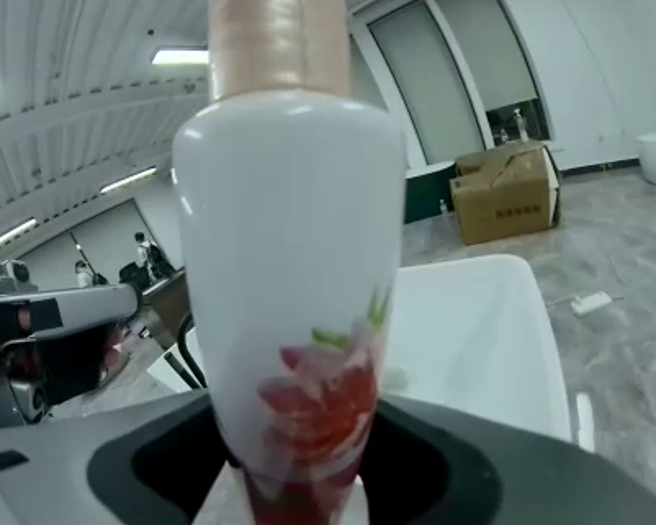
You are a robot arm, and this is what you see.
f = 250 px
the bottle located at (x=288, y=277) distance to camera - 0.06 metres.
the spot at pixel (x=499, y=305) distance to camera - 0.81 metres.
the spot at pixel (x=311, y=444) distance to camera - 0.07 metres.
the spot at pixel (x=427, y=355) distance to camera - 1.03 metres.
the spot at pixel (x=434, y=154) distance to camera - 3.47 metres.
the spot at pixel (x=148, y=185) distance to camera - 5.43 metres.
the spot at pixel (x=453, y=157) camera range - 3.36 metres.
